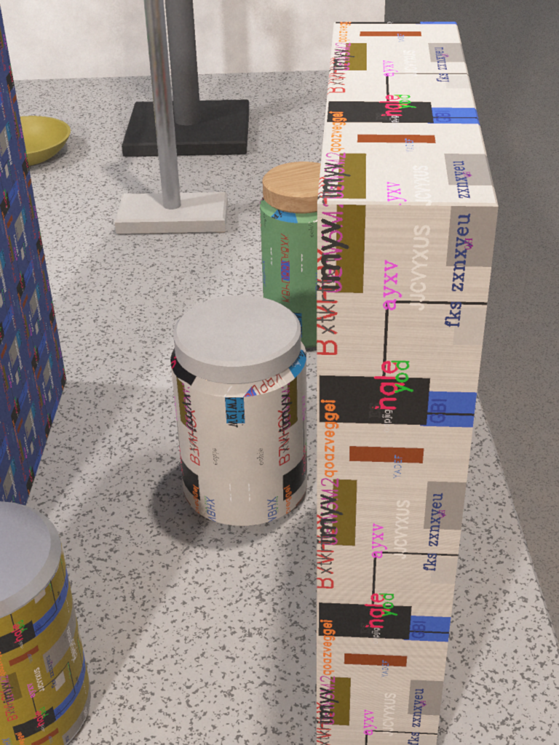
Give the range difference of the jar at pixel column 241, row 409 relative to the box at pixel column 395, row 370. Answer in cm. Digits only. 20.2
Distance of the surface at column 405, row 491 from the lens? Answer in cm. Digits only. 37.9
Report the depth value at the surface at column 234, row 564. Answer in cm. Digits only. 58.2
Based on this photo, what's the distance between the jar at pixel column 241, row 409 and the surface at column 156, row 74? Answer in cm. Digits only. 40.7
Tell which is farther away: the surface at column 156, row 74 or the surface at column 196, row 369. surface at column 156, row 74
Taking the surface at column 440, row 233 as the closer one, how much farther is the surface at column 271, row 424? Answer in cm. Digits only. 24.5
From where this photo was taken, how far away is the surface at column 282, row 423? Answer in cm. Digits only. 56.6
